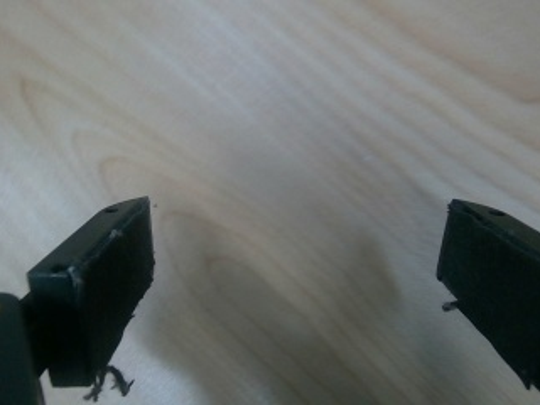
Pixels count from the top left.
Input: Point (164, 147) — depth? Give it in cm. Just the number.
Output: 12.9
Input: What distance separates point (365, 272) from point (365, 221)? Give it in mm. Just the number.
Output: 17
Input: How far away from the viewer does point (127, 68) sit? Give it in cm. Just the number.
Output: 13.6
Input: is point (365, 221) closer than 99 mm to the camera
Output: Nope.
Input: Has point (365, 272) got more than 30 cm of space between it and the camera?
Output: Nope.
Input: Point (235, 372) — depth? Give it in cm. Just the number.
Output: 11.2
